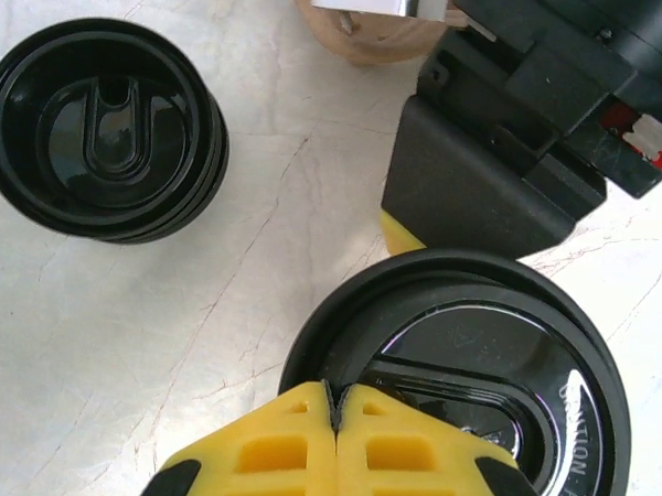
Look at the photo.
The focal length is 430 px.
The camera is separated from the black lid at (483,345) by 9.5 centimetres.
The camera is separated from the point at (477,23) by 10.3 centimetres.
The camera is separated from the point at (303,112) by 22.8 centimetres.
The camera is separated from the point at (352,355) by 8.9 centimetres.
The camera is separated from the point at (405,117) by 12.7 centimetres.
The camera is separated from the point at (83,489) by 19.8 centimetres.
